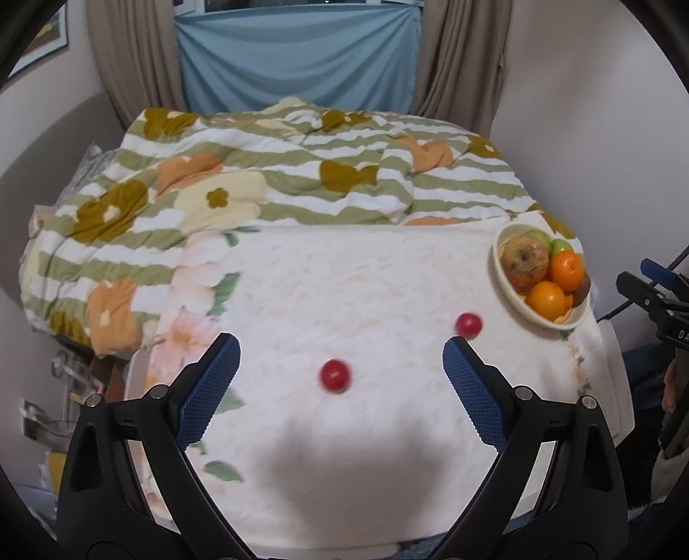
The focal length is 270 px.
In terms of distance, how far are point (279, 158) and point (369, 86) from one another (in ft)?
2.878

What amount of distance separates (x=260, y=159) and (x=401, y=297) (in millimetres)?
700

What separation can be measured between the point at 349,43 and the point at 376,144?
0.747m

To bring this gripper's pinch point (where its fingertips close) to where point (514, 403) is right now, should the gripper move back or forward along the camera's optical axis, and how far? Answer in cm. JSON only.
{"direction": "back", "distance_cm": 6.9}

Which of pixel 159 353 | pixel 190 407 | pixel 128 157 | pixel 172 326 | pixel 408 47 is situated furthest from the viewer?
pixel 408 47

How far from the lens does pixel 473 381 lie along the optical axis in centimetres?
8.0

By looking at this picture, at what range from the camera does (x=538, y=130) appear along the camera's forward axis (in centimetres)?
81.2

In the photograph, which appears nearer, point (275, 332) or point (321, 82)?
point (275, 332)

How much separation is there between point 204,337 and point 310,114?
40.63 inches

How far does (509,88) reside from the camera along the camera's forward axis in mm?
909

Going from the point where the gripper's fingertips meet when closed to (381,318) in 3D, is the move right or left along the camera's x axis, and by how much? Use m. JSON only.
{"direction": "right", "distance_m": 0.044}

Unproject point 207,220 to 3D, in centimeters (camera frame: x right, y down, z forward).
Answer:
(-36.3, -11.6, 64.1)

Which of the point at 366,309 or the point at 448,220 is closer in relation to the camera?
the point at 366,309

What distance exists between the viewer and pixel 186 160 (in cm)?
71.1

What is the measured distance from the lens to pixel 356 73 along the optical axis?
3.855 ft

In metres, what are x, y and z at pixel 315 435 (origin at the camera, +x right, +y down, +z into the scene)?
(-0.027, 0.167, 0.218)

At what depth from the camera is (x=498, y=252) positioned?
0.346 metres

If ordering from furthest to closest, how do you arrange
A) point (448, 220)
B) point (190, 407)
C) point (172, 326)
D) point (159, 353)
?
1. point (448, 220)
2. point (172, 326)
3. point (159, 353)
4. point (190, 407)

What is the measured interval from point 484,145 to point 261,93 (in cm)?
118.7

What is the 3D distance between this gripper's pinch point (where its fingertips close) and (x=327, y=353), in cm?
15.6

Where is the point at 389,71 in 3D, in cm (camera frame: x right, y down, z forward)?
(26.0, -106.9, 117.4)

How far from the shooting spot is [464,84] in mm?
1081

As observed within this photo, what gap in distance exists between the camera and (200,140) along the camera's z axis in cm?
73.0

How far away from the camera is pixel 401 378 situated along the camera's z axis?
10.11 inches

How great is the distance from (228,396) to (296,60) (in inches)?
58.63

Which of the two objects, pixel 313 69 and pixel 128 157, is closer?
pixel 128 157

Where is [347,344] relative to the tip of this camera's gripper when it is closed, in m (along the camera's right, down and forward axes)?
(0.005, 0.053, 0.150)
